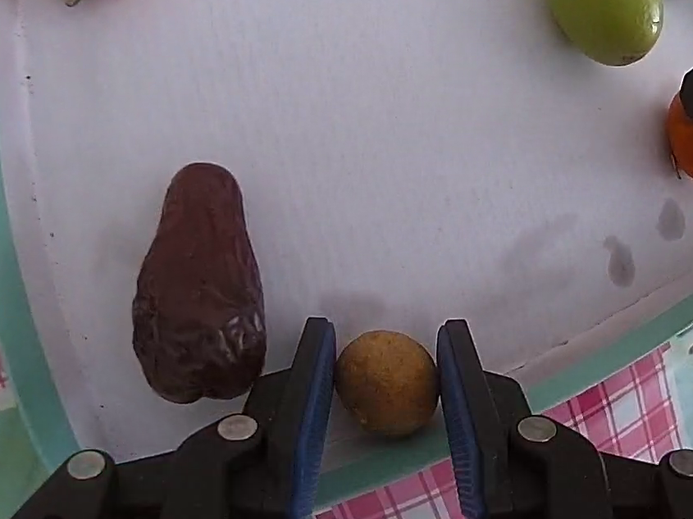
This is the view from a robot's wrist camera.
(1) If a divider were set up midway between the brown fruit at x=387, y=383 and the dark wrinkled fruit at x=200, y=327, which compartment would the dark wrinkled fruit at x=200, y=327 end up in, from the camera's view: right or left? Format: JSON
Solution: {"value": "left"}
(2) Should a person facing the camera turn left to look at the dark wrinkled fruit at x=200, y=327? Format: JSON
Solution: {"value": "no"}
